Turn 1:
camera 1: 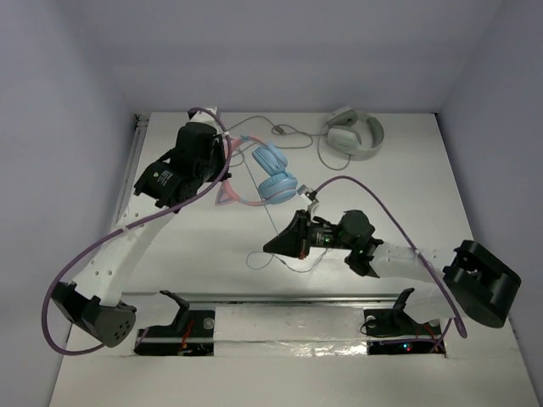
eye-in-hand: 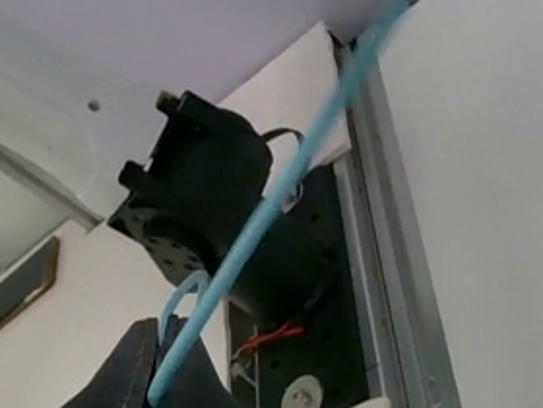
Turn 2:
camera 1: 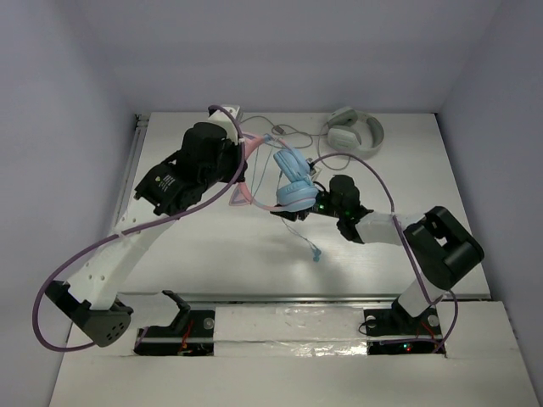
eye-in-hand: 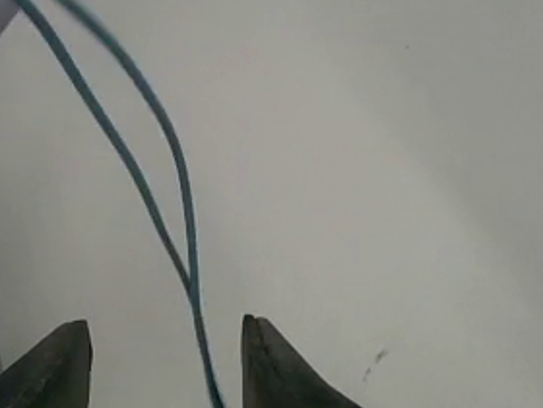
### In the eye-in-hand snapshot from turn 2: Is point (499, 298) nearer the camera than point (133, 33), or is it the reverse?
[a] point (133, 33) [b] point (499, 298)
b

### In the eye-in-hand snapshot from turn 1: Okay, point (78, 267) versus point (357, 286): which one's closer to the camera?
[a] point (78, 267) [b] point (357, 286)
b

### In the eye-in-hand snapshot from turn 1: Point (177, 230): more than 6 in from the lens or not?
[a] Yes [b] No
a

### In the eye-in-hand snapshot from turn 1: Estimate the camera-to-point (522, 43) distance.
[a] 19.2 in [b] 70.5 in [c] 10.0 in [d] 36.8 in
a

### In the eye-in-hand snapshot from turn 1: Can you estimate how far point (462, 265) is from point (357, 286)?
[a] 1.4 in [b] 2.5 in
b

